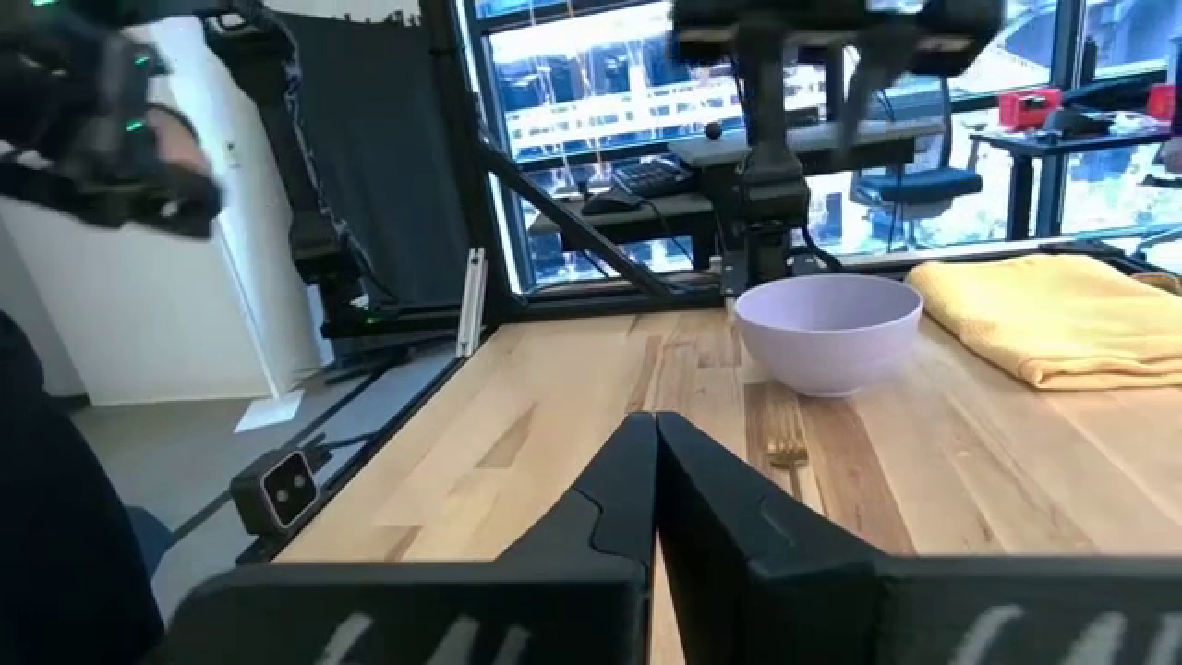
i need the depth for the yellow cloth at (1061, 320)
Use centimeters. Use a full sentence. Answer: Measured from the camera, the yellow cloth at (1061, 320) is 54.5 centimeters away.
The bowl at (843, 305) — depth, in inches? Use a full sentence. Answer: Looking through the camera, the bowl at (843, 305) is about 21.9 inches away.
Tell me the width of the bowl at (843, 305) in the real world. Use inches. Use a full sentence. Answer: In reality, the bowl at (843, 305) is 5.1 inches wide.
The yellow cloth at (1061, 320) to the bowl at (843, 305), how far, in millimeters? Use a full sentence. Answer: The real-world distance between the yellow cloth at (1061, 320) and the bowl at (843, 305) is approximately 198 millimeters.
